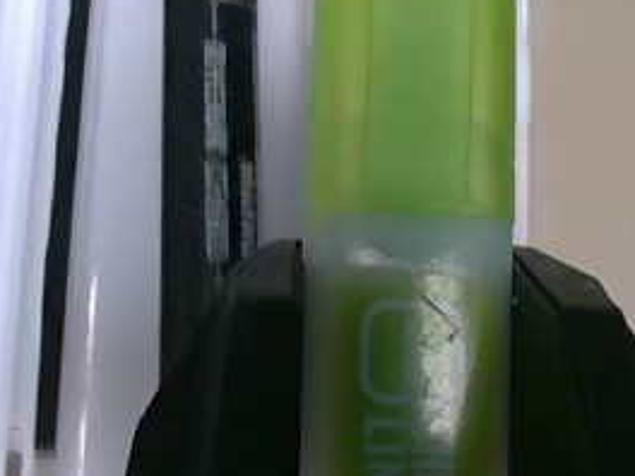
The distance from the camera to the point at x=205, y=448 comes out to 8.1 centimetres.
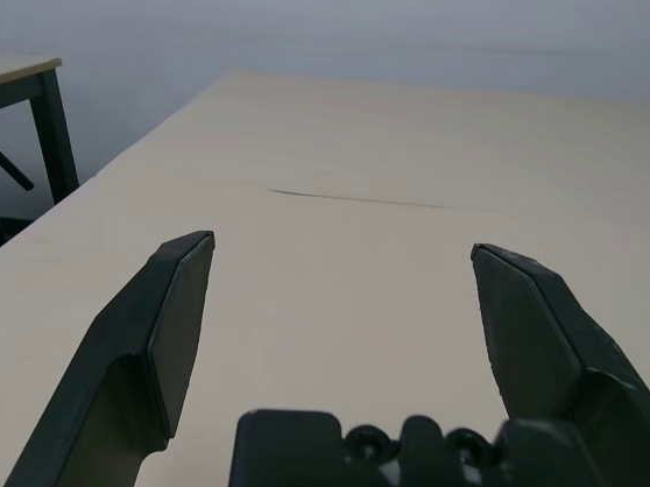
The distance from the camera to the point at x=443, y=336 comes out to 27.2 centimetres.
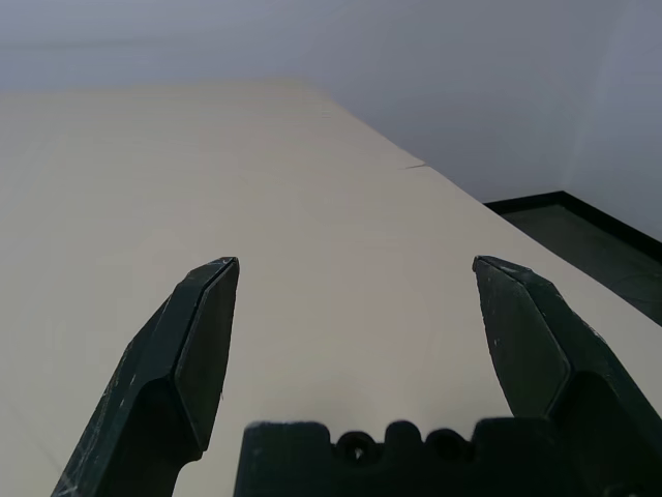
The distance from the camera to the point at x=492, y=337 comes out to 10.6 centimetres.
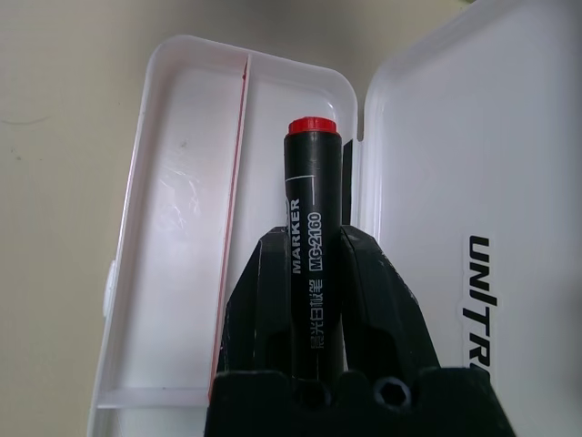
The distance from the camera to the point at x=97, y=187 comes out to 13.5 centimetres.
